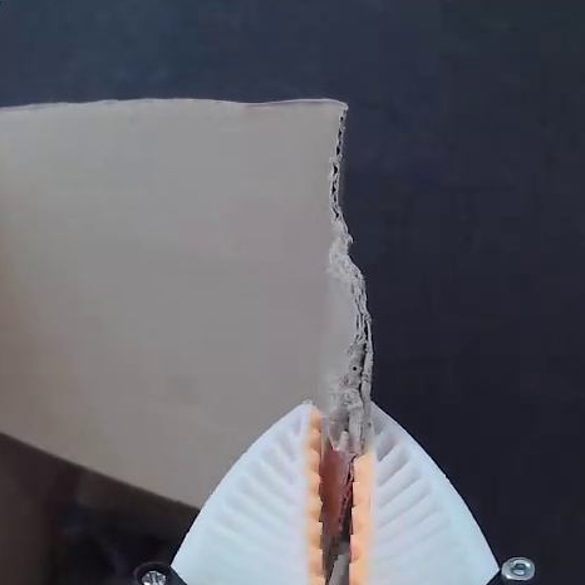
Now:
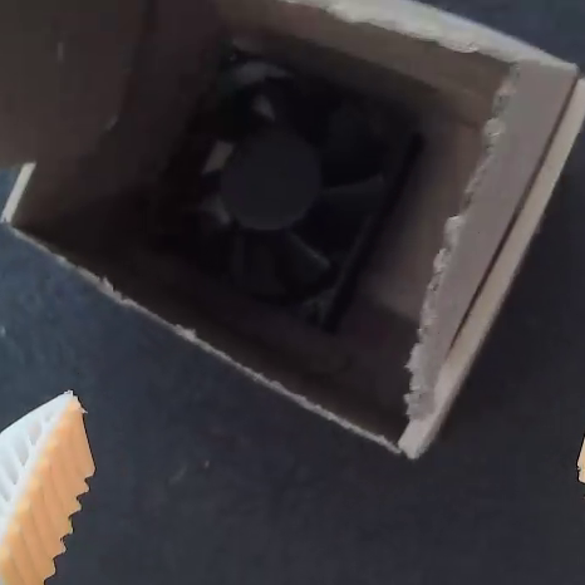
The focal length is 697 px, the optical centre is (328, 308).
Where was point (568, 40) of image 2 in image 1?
[411, 408]
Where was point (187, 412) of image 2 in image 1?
out of view
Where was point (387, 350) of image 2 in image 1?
out of view
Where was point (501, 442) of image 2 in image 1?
out of view
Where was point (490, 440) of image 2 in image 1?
out of view
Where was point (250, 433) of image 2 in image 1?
out of view
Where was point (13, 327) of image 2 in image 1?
out of view
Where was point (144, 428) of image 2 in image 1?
out of view
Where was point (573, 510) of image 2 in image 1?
out of view
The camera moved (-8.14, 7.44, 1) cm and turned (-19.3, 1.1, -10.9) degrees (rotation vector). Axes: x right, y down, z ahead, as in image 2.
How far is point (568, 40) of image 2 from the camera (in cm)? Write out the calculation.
Same point in image 1: (411, 408)
Lens distortion: too large to triangulate
Estimated depth ≈ 28.3 cm
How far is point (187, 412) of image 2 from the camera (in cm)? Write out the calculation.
Same point in image 1: out of view, so can't triangulate
Estimated depth ≈ 30.6 cm
